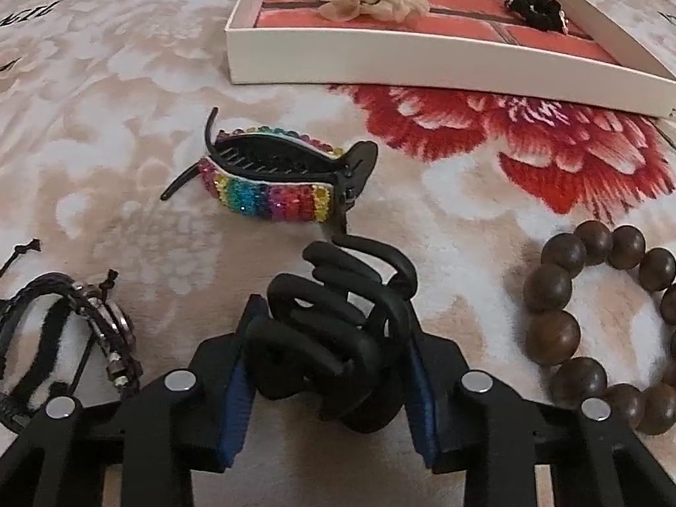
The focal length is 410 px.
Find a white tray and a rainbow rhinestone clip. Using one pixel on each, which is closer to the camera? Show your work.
White tray: at (449, 76), depth ≈ 22.0 cm
Rainbow rhinestone clip: at (268, 180), depth ≈ 15.3 cm
Compare the depths: 15.3 < 22.0
Answer: rainbow rhinestone clip
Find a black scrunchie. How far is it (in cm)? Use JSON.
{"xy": [535, 0], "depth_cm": 32.9}
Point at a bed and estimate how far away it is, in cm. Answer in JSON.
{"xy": [77, 49], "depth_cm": 27.9}
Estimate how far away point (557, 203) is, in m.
0.171
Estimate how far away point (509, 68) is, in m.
0.214
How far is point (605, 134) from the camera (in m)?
0.217
